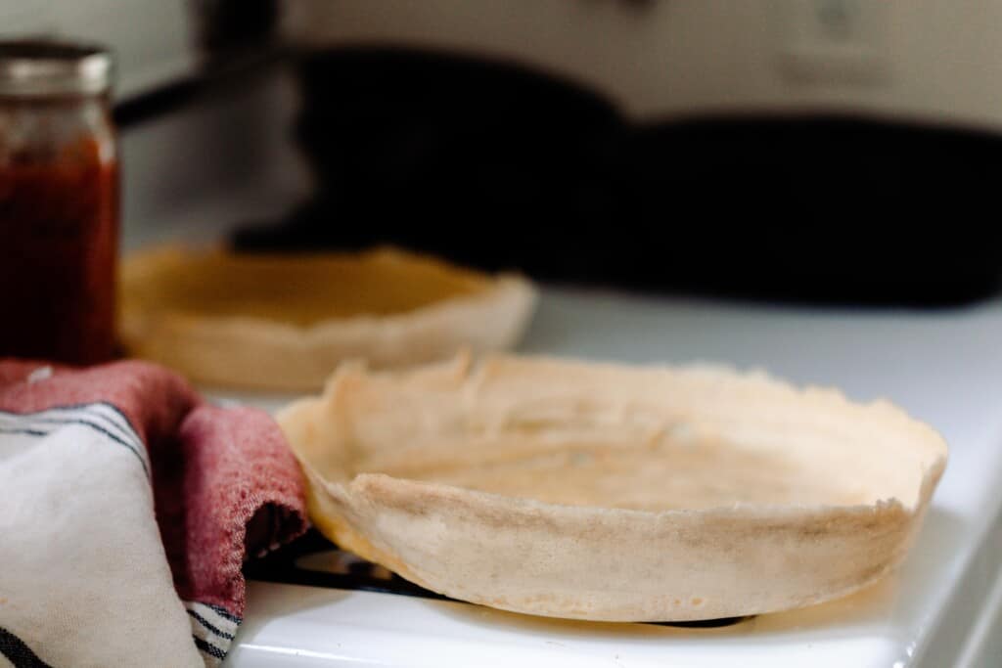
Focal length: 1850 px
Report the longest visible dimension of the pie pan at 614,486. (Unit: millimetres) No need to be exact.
235mm
